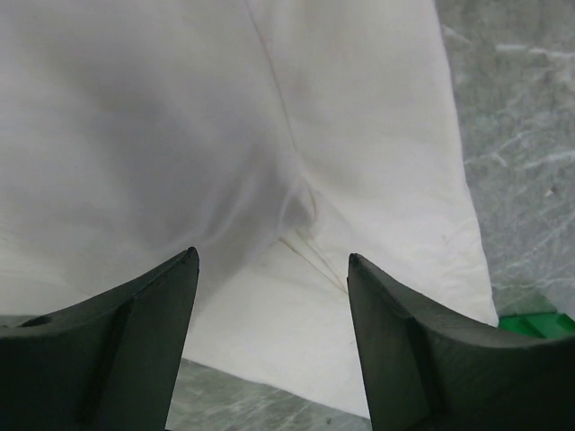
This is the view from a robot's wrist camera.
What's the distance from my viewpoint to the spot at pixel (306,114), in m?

About 0.176m.

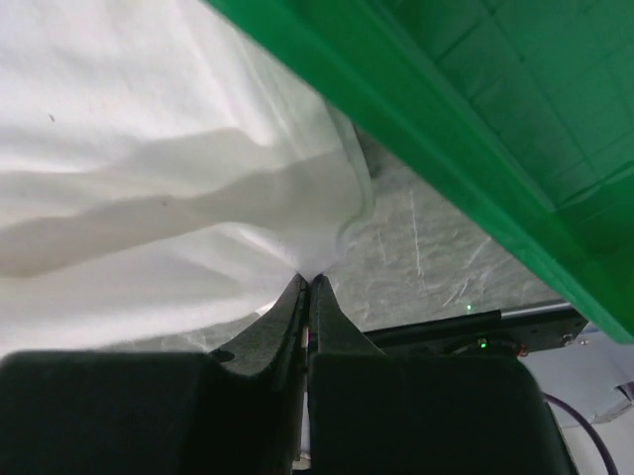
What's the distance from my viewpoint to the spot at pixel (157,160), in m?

About 0.187m.

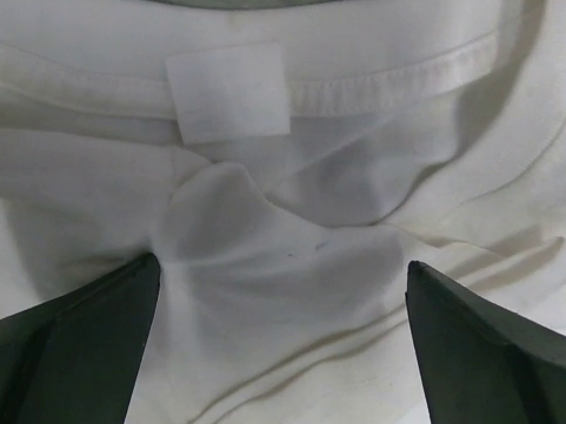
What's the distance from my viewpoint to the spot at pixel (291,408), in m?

About 0.185m.

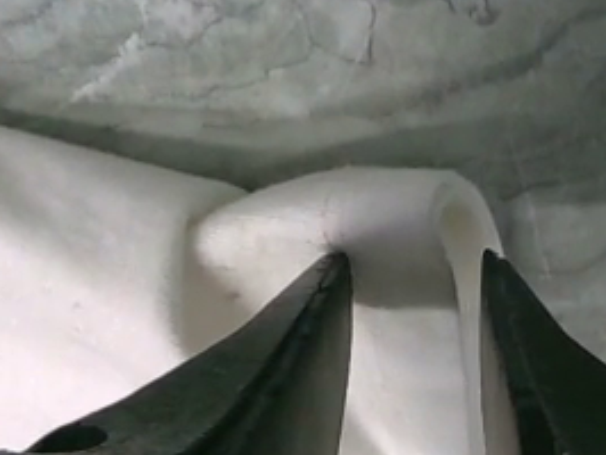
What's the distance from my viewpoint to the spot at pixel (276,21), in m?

About 0.146m.

